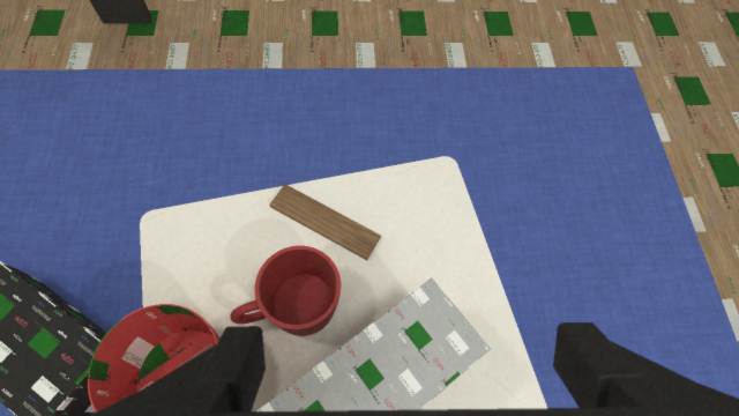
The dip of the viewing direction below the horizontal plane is 64 degrees.
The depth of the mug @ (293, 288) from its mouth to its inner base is 6.9 cm.
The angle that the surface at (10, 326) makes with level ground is 0 degrees.
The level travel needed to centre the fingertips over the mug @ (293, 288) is 13.0 cm.
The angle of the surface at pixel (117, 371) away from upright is 5 degrees.
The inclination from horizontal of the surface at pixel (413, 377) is 0 degrees.
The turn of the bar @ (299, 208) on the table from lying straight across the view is 29 degrees.
